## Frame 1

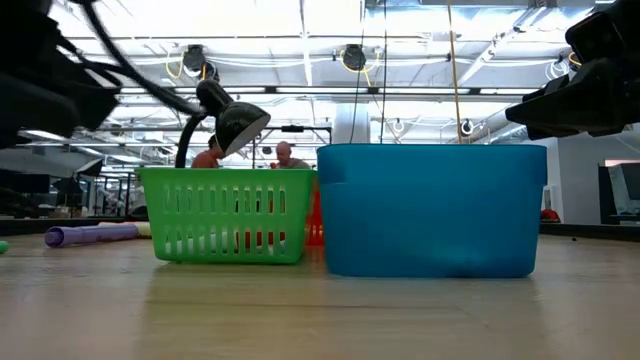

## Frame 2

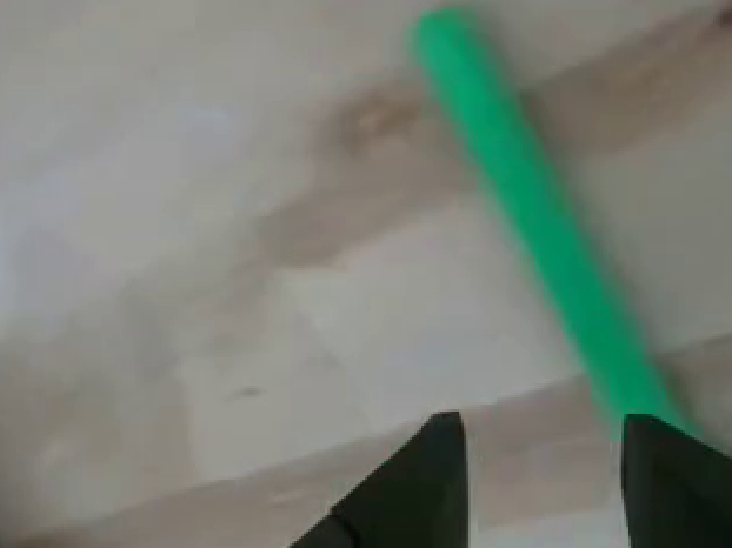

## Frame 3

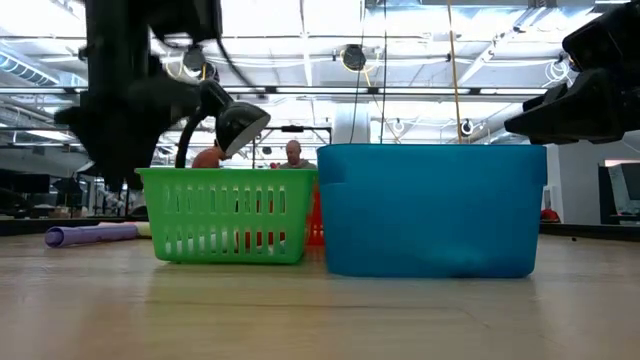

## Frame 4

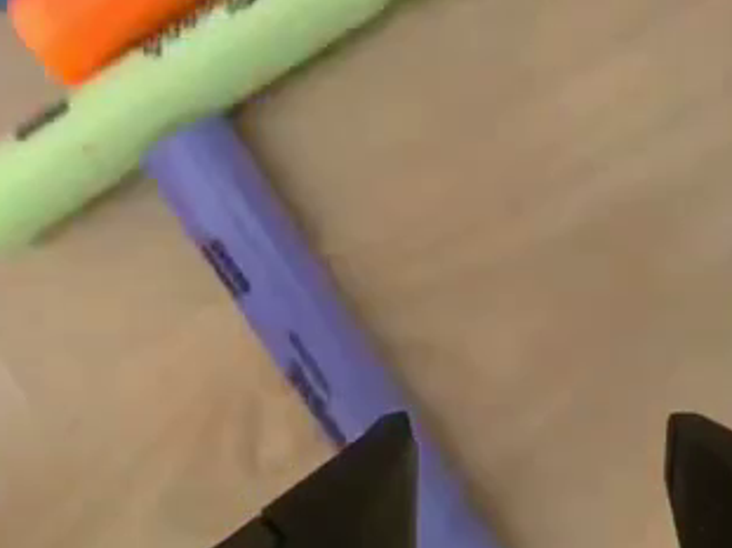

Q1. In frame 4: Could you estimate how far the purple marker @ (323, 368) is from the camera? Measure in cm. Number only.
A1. 14.5

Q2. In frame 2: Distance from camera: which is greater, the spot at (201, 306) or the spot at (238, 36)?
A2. spot at (201, 306)

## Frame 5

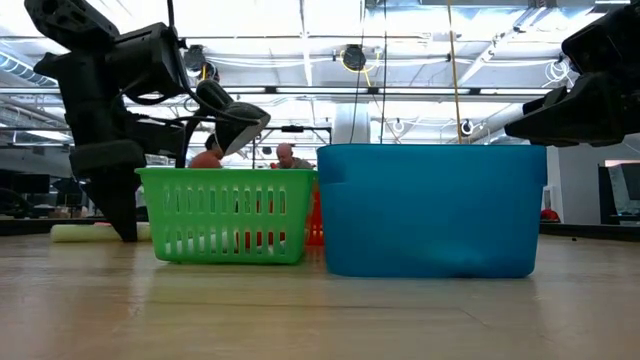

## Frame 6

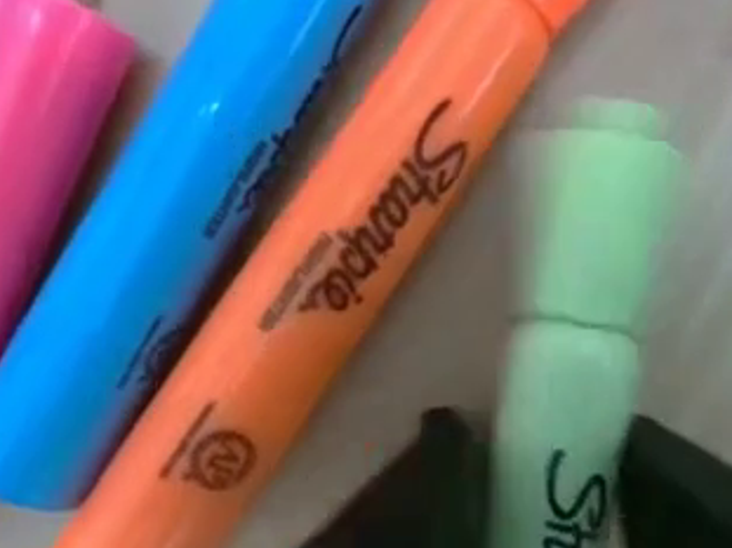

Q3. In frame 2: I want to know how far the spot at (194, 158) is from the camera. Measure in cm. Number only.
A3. 13.9

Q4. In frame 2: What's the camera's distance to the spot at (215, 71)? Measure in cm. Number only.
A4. 13.1

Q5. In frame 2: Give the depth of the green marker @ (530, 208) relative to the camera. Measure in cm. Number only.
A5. 12.0

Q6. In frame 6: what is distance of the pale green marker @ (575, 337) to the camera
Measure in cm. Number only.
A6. 8.7

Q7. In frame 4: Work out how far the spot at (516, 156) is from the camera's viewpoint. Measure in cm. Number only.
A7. 15.4

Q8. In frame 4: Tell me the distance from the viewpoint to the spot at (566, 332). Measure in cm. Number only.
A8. 16.1

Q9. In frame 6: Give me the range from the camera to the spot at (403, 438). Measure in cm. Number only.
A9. 10.1

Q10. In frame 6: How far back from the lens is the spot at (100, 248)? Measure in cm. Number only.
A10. 9.7

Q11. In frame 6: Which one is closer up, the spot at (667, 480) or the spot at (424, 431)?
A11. spot at (667, 480)

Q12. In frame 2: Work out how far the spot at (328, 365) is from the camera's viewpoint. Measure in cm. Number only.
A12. 14.7

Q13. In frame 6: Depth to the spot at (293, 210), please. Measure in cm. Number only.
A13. 9.4

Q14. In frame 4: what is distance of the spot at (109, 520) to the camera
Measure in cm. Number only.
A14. 17.7

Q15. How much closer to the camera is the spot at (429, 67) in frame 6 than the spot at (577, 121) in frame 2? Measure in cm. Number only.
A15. 2.3

